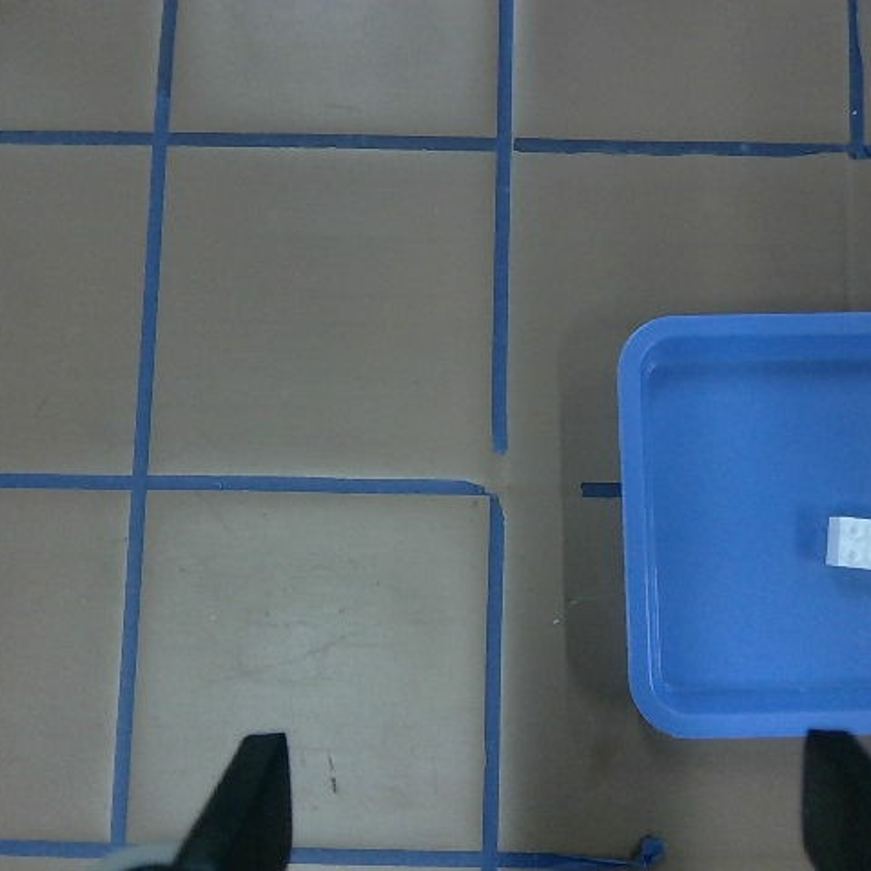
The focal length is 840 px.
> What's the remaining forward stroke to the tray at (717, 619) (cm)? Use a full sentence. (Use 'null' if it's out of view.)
The axial distance from the jaws to the tray at (717, 619) is 38.3 centimetres.
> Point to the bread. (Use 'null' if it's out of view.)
null
